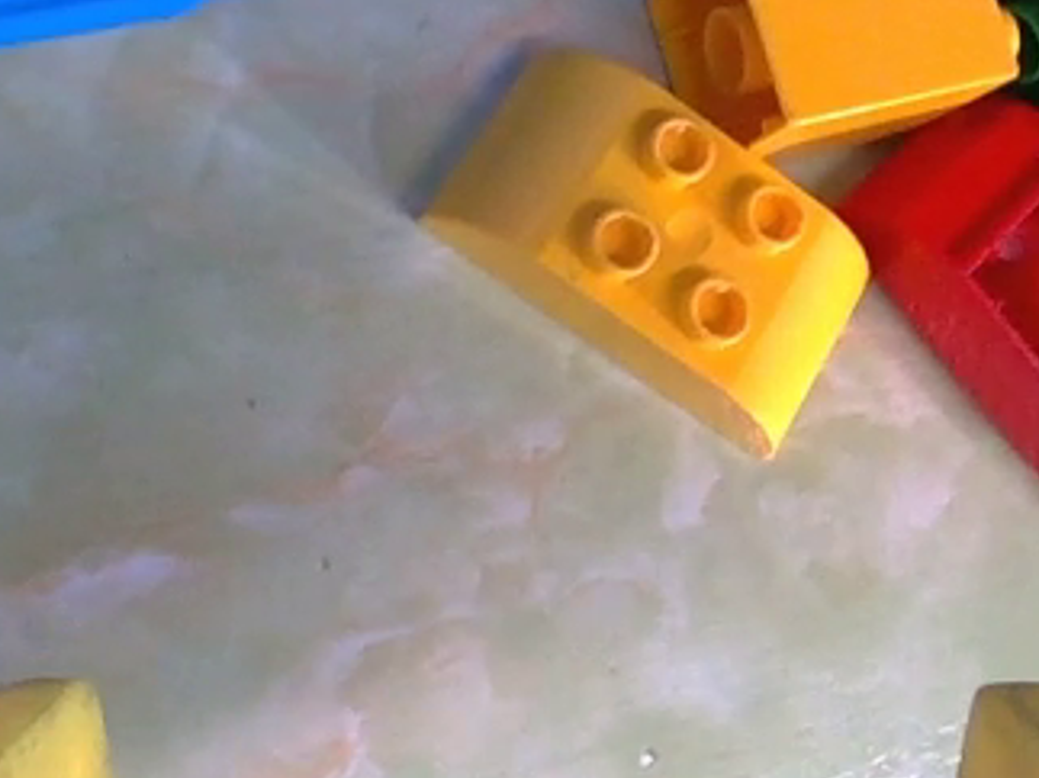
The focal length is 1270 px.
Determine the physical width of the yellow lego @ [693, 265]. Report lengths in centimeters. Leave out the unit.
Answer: 3.4
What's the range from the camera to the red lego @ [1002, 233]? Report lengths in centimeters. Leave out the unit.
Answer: 18.5
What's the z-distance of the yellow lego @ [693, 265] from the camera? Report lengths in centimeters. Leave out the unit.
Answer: 17.5
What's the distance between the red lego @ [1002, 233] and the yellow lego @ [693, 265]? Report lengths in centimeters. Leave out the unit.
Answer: 4.8
